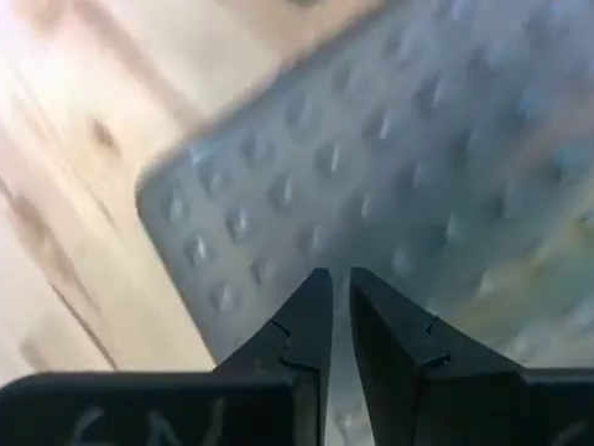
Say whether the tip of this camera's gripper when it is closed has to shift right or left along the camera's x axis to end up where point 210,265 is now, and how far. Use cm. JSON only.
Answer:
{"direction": "left", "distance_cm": 4.6}

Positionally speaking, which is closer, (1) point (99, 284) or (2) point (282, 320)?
(2) point (282, 320)

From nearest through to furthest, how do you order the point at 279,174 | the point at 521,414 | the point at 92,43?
the point at 521,414 < the point at 279,174 < the point at 92,43

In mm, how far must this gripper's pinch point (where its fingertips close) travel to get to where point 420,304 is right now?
32

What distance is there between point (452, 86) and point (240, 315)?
10.4 cm

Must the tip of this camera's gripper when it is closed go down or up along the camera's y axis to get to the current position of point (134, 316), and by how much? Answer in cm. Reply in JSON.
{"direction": "down", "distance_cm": 3.3}

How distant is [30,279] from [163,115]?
133 mm

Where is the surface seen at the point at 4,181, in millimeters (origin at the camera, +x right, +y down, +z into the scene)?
(-181, -26, 253)

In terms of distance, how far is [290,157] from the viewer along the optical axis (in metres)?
0.141

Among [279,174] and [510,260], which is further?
[279,174]

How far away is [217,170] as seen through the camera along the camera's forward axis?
0.150m

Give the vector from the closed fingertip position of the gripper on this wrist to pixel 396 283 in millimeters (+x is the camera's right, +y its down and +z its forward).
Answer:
(18, 1, 21)

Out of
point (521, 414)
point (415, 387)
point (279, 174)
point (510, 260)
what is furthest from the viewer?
point (279, 174)

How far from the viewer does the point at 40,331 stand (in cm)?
24.6

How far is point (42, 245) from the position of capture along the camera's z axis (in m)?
0.245

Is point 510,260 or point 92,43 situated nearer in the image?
point 510,260

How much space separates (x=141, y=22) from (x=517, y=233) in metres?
0.215

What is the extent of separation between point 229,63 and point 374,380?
0.174 metres

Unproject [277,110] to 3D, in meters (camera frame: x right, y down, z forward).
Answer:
(-0.007, -0.040, 0.143)

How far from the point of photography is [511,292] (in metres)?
0.120

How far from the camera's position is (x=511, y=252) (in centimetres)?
12.0

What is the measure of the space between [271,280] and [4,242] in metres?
0.207

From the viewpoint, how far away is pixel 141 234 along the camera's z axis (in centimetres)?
22.3

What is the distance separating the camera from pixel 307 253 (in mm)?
138

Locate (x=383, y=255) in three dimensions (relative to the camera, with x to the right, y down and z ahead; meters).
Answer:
(0.028, 0.011, 0.131)

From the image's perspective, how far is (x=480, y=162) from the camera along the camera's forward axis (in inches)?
4.85

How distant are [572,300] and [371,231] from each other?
6.3cm
